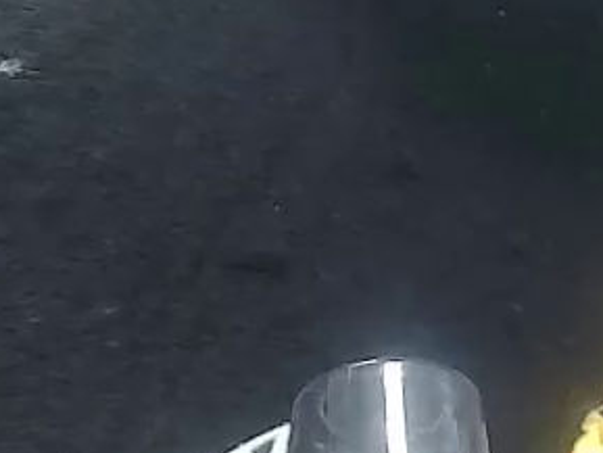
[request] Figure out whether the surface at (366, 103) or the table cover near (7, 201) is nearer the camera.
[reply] the table cover near (7, 201)
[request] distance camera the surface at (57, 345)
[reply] 232 millimeters
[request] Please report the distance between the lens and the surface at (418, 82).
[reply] 338 millimeters
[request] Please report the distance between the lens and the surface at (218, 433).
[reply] 227 millimeters
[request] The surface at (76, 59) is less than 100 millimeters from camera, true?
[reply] no
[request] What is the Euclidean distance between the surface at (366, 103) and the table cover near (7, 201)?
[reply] 123 millimeters
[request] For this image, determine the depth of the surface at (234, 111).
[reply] 302 millimeters
